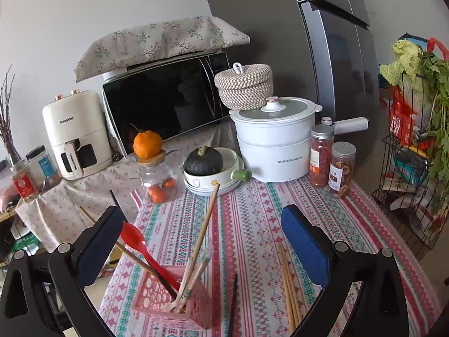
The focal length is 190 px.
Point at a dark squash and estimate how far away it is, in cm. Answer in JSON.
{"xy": [204, 161], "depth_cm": 46.9}
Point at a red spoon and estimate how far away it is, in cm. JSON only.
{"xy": [133, 238], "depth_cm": 21.1}
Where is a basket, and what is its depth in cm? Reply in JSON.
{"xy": [245, 87], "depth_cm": 44.9}
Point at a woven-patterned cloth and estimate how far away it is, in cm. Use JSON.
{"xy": [245, 232], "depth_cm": 35.4}
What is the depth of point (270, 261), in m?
0.278
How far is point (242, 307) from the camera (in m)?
0.213
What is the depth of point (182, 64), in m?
0.568
